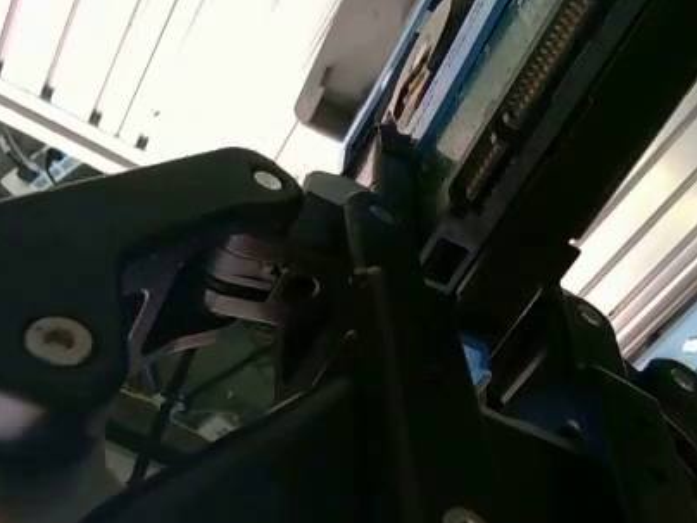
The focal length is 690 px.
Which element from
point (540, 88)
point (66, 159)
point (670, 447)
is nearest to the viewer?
point (670, 447)

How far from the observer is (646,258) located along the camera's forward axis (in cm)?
59.0

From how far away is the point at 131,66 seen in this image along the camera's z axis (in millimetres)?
540

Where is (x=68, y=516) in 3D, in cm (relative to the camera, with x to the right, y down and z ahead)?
(-2.6, 2.4, 6.6)

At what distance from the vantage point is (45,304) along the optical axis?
2.90 inches

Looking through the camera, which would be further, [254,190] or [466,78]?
[466,78]

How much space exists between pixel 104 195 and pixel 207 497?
4.5 cm

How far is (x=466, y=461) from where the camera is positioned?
7.3cm

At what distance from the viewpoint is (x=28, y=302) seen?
7.3 centimetres

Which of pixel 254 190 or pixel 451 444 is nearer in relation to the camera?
pixel 451 444

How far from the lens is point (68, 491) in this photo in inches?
2.68

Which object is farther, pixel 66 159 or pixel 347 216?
pixel 66 159

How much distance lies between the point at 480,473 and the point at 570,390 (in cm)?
3.8

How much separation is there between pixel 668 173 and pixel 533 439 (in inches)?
20.55

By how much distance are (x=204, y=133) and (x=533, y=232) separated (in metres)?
0.481

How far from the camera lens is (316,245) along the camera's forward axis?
116mm

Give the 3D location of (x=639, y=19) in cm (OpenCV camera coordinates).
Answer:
(4.5, -3.7, 10.1)

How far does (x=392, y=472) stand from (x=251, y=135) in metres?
0.514

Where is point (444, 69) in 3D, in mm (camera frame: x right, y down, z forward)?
(23, -46, 162)

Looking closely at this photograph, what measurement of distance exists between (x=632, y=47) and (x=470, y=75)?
0.154ft

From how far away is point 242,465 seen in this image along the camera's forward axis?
70 mm

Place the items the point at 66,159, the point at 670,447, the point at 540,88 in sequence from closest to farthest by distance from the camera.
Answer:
1. the point at 670,447
2. the point at 540,88
3. the point at 66,159

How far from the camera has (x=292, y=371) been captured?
10.7 centimetres
